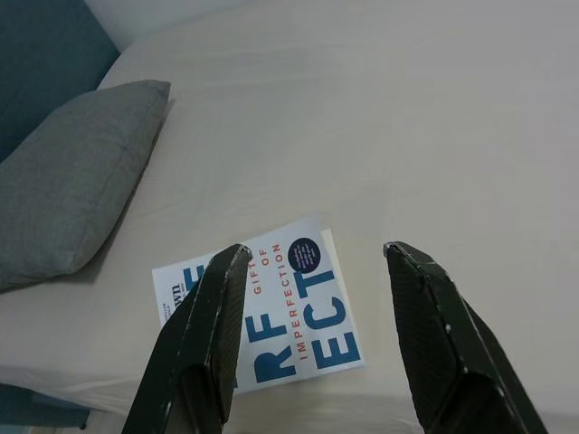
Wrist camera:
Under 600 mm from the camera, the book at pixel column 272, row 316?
yes
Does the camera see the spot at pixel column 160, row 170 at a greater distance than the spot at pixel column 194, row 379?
yes
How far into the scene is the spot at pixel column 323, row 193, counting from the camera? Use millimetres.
The camera is 455 mm from the spot at pixel column 323, row 193.
